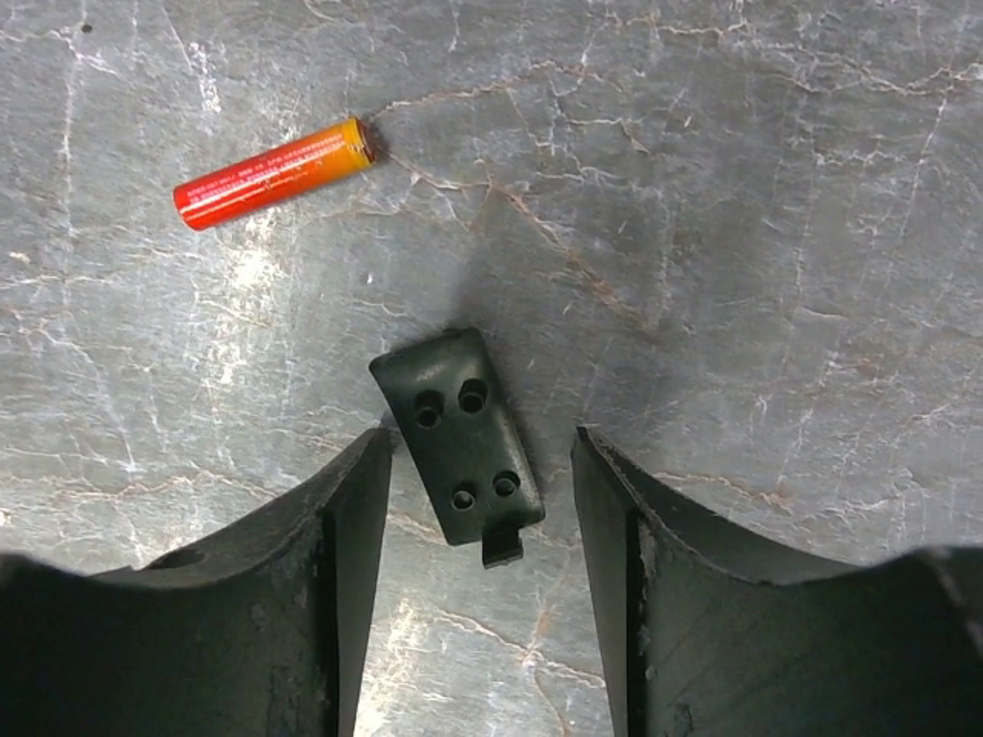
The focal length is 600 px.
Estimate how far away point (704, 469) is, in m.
0.155
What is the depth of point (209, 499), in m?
0.158
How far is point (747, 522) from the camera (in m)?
0.160
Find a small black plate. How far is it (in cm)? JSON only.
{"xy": [455, 438], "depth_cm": 14.3}
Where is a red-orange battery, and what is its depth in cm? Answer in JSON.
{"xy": [277, 172], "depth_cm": 12.4}
